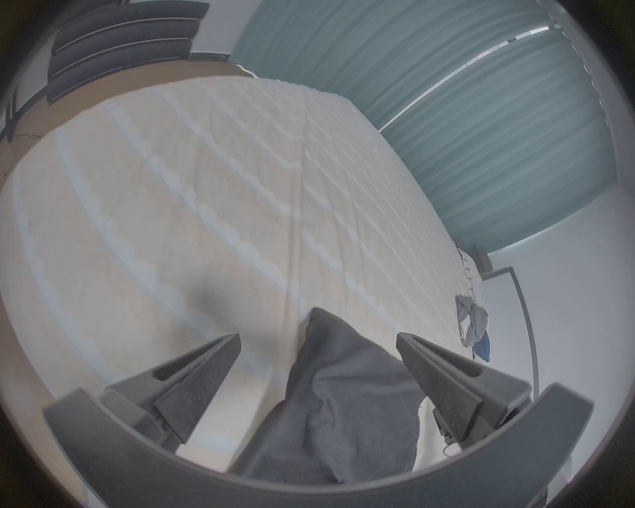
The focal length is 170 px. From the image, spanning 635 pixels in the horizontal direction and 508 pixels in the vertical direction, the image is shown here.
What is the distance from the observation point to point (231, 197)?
0.545 ft

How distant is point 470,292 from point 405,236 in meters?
1.082

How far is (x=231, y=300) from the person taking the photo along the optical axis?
13.4 centimetres

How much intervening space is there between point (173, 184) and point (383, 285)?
1.053ft

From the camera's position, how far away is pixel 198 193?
0.144 meters

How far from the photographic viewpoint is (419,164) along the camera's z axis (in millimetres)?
1193

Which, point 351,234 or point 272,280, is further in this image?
point 351,234

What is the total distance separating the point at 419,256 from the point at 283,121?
1.598ft

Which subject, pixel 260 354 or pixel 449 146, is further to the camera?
pixel 449 146

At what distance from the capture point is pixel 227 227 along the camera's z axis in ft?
0.503

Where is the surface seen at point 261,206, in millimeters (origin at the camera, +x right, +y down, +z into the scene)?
(-62, -54, 187)

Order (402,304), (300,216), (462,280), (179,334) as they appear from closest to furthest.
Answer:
(179,334), (300,216), (402,304), (462,280)

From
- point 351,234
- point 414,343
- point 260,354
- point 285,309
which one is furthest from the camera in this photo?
point 351,234

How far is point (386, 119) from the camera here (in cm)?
105.7

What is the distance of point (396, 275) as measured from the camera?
328mm

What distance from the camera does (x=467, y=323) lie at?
549mm

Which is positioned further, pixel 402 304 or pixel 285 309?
pixel 402 304

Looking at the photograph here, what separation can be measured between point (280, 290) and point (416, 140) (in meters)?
1.542

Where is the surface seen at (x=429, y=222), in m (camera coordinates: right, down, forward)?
(0.566, -0.160, 0.756)

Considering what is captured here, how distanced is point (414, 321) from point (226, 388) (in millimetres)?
355

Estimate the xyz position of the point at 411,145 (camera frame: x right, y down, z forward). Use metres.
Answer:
(0.761, -0.873, 1.117)

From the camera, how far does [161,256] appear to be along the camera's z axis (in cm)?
10.8

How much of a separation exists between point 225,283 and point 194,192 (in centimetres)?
9.4
